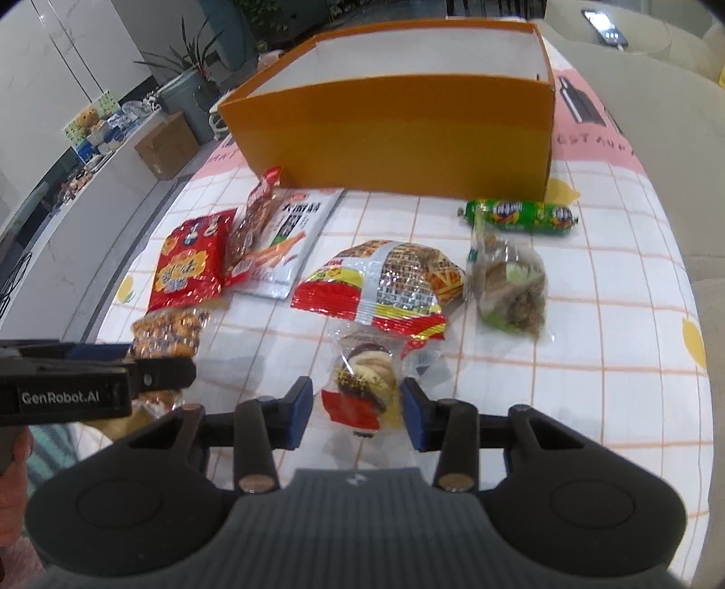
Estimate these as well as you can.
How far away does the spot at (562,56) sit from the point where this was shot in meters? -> 0.418
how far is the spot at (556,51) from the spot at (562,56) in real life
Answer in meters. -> 0.027
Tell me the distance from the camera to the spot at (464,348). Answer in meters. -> 0.204
